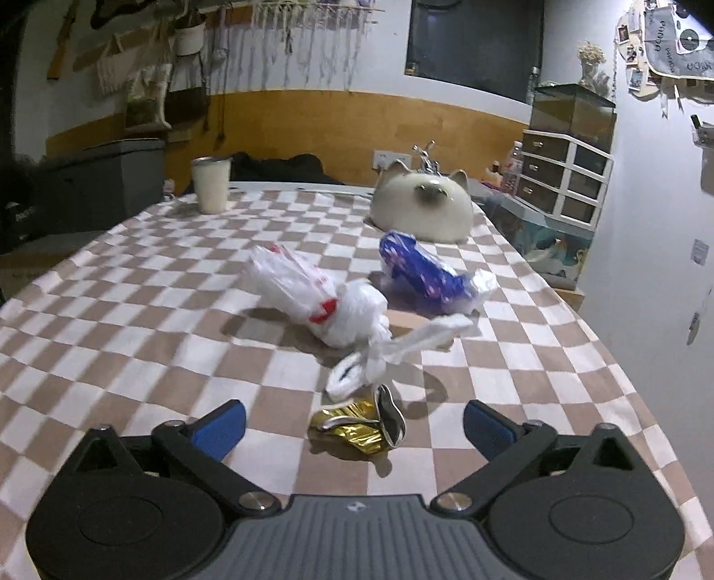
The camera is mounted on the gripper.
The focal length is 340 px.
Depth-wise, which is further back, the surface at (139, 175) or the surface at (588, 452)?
the surface at (139, 175)

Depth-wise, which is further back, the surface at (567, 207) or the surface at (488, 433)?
the surface at (567, 207)

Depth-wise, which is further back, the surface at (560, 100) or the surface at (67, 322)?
the surface at (560, 100)

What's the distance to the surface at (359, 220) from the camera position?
57.7 cm

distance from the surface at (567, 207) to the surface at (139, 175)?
168.5 cm

